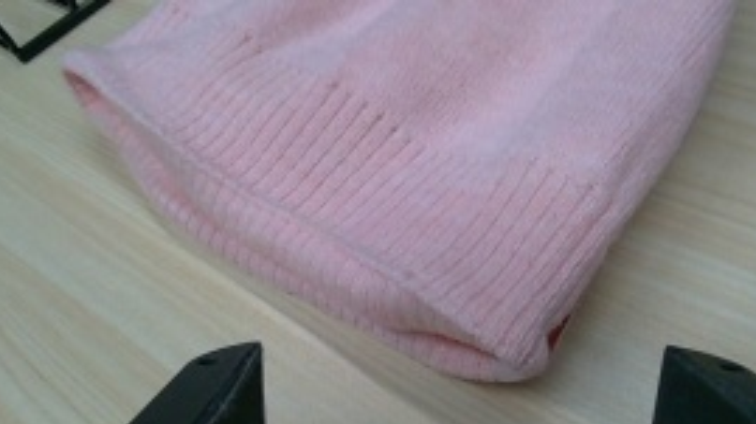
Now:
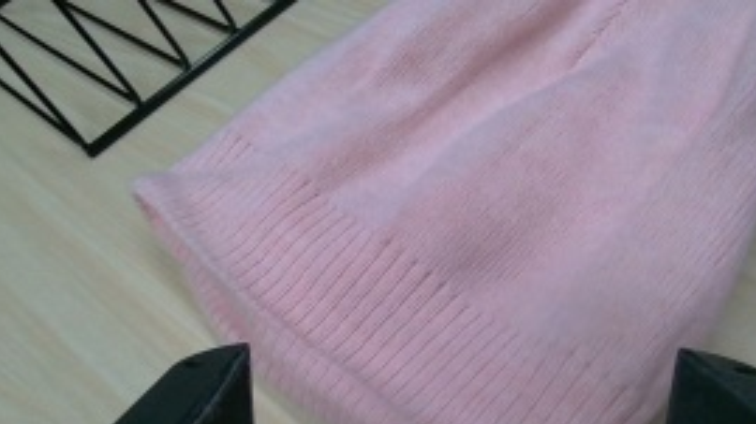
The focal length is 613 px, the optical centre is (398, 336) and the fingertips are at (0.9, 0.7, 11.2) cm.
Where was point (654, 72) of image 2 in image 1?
out of view
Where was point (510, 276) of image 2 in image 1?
[467, 118]
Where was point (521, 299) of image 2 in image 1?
[479, 134]
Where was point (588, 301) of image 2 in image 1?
[549, 113]
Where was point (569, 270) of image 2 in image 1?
[528, 98]
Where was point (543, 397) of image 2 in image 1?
[505, 210]
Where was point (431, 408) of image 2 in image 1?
[386, 239]
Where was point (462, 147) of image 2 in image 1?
out of view
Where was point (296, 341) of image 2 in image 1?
[239, 191]
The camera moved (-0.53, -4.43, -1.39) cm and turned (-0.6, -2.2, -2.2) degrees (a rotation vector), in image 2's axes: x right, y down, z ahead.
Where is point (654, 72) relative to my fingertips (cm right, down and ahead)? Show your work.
Match in image 1: out of view, so can't triangulate
Depth: about 19.3 cm
Right of the camera = (x - centre x) * depth / focal length = (654 - 398) * 19.3 / 613 = 8.1 cm
Down from the camera = (y - centre y) * depth / focal length = (72 - 336) * 19.3 / 613 = -8.3 cm
Offset = (right, down, depth) - fingertips = (8.1, -8.3, 19.3) - (0.9, 0.7, 11.2) = (7.2, -9.0, 8.1) cm
Is that point where the fingertips would close? no
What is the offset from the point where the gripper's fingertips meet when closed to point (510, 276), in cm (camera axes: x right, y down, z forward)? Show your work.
Match in image 1: (467, 118)
Lens distortion: small
Without the rotation = (467, 118) rotated by (0.6, 2.2, 2.2) degrees = (500, 113)
Shift in y = 113 - 276 = -163 px
Pixels from centre = 113 - 336 = -223 px
Depth = (focal length * move down - pixels from centre * move ahead) / shift = (613 * (-4.43) - (-223) * (-1.39)) / (-163) = (-2715.59 - 309.97) / (-163) = -3025.56 / (-163) = 18.6 cm
Right of the camera = (x - centre x) * depth / focal length = (510 - 398) * 18.6 / 613 = 3.4 cm
Down from the camera = (y - centre y) * depth / focal length = (276 - 336) * 18.6 / 613 = -1.8 cm
Offset = (right, down, depth) - fingertips = (3.4, -1.8, 18.6) - (0.9, 0.7, 11.2) = (2.5, -2.5, 7.4) cm
Is that point where the fingertips would close? no
